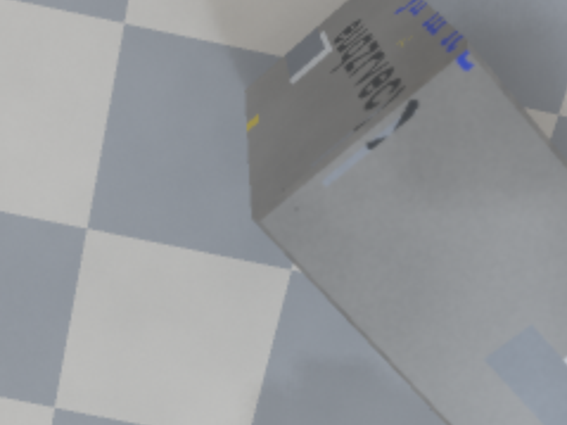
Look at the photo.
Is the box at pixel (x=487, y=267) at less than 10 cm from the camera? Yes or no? No.
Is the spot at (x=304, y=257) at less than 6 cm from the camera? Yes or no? No.
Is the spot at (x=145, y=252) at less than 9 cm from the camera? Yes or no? No.
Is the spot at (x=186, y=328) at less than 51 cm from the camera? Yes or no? Yes.
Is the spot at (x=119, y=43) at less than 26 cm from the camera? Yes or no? Yes.
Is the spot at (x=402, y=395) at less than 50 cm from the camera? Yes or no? Yes.
